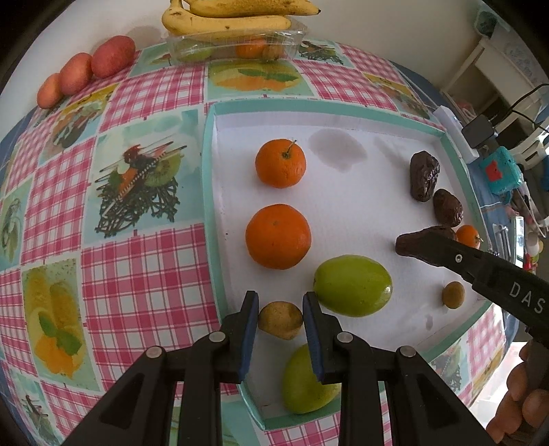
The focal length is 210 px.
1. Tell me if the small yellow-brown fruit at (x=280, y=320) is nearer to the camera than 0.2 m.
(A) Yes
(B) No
A
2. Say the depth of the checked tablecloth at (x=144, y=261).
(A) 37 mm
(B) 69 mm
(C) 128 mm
C
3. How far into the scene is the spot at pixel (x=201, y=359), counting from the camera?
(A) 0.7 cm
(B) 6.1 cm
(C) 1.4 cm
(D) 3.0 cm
B
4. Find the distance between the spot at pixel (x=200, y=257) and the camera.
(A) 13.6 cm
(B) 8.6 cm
A
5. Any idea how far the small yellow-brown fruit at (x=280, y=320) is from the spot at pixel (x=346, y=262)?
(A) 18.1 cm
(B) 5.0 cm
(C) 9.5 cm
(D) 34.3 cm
B
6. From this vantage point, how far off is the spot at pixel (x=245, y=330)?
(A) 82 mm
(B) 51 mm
A
